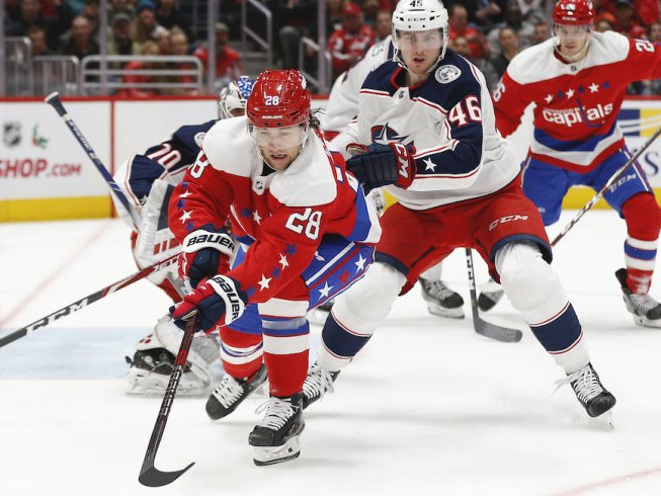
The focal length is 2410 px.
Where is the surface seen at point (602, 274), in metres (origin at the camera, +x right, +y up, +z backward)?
(1.21, -0.12, -10.75)

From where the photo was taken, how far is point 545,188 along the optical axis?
895 cm

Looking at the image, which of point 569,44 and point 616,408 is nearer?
point 616,408

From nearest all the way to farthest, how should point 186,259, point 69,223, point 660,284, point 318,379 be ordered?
1. point 186,259
2. point 318,379
3. point 660,284
4. point 69,223

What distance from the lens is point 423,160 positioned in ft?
19.2

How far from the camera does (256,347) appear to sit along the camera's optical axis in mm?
6053

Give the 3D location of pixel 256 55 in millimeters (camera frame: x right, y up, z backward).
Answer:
(-507, 1322, -16512)

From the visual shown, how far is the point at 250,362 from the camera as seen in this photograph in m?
6.06

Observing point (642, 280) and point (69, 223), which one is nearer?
point (642, 280)

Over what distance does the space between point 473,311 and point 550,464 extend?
9.85 ft

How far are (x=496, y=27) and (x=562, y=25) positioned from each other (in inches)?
303

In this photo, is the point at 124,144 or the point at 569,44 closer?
the point at 569,44

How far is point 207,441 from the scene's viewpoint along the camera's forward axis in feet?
18.9

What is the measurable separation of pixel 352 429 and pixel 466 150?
2.48 feet

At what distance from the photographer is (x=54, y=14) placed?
15805 mm

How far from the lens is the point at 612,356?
7598mm

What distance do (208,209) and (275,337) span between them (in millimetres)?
330

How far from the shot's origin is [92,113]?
14464 mm

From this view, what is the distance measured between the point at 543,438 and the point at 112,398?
1.37 meters

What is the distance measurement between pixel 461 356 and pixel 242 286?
2700 mm

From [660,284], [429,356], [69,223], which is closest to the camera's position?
[429,356]

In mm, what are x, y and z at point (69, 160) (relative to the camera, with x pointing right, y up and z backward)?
(-1564, 524, -14416)

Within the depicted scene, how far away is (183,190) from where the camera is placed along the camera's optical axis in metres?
5.98
